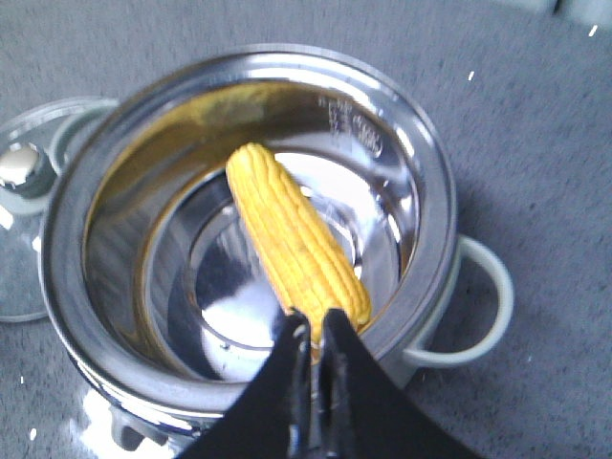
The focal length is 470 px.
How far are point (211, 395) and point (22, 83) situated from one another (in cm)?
51.1

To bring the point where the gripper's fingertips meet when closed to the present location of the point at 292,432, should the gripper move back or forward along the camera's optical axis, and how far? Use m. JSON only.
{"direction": "back", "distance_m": 0.038}

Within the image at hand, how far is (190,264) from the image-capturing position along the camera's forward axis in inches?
14.33

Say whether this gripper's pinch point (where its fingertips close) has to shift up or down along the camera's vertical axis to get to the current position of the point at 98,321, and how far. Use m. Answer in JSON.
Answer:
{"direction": "down", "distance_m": 0.024}

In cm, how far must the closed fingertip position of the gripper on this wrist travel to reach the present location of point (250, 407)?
4.3

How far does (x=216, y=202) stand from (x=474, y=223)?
218mm

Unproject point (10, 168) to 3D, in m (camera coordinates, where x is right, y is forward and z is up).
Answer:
(-0.272, 0.428, 0.046)

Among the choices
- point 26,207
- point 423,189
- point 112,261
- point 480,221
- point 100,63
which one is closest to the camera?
point 423,189

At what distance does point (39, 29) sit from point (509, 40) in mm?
577

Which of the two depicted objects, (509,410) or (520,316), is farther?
(520,316)

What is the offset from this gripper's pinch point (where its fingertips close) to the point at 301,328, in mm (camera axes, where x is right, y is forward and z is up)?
(-2, -12, 7)

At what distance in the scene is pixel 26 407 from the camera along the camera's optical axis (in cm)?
36.0

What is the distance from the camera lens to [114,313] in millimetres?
289

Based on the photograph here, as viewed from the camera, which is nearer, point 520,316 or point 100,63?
point 520,316

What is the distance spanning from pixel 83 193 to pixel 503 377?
1.024ft

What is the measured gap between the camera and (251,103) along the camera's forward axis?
1.163 feet

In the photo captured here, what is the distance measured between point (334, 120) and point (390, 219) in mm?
84

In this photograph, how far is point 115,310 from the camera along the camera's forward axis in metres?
0.293

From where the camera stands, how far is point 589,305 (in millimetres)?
352

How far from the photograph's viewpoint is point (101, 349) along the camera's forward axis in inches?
9.58

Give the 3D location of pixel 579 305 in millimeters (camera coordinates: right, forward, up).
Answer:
(201, 353, -64)

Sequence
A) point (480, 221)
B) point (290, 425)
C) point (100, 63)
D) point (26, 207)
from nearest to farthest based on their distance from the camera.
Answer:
point (290, 425), point (480, 221), point (26, 207), point (100, 63)

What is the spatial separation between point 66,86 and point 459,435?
539mm

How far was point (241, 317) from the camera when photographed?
341mm

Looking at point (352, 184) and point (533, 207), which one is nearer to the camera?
point (352, 184)

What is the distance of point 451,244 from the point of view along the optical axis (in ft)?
0.802

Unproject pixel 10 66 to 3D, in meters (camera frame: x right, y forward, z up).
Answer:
(-0.368, 0.580, 0.188)
